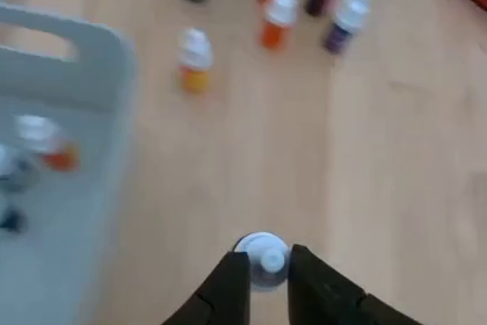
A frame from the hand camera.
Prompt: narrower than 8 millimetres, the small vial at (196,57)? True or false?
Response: False.

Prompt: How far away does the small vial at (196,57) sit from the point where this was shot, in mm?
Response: ~232 millimetres.

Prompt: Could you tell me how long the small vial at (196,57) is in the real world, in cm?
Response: ~4.2 centimetres.

